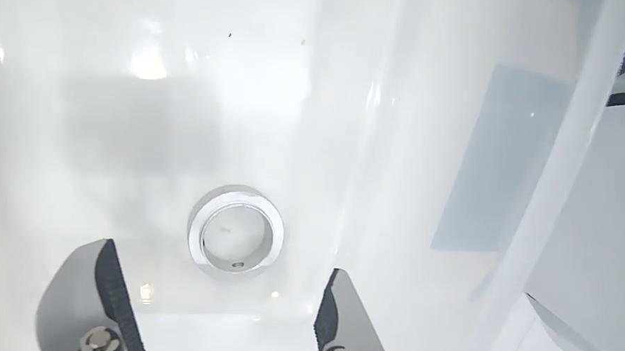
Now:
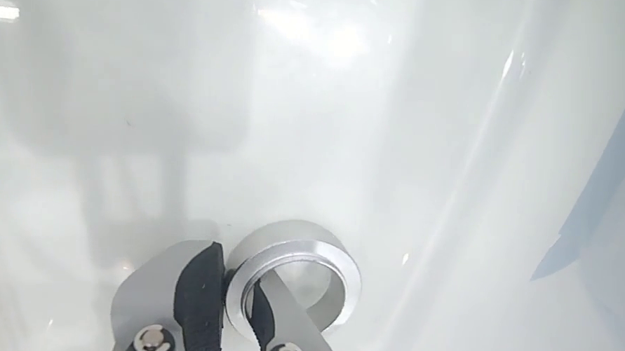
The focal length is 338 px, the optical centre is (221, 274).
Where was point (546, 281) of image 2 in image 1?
[443, 253]
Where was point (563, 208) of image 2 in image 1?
[441, 192]
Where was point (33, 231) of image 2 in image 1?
[59, 193]
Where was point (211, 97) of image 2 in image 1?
[181, 108]
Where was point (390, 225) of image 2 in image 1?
[308, 200]
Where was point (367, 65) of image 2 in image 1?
[279, 90]
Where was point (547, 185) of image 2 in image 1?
[422, 173]
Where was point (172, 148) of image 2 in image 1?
[155, 139]
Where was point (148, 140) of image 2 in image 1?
[140, 134]
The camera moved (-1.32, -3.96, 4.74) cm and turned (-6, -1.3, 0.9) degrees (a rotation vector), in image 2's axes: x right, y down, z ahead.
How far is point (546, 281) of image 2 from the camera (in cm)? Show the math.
Match in image 1: (443, 253)
Lens distortion: too large to triangulate
Depth by eye ≈ 15.1 cm
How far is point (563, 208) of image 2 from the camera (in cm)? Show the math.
Match in image 1: (441, 192)
Lens distortion: too large to triangulate
Depth by eye ≈ 12.7 cm
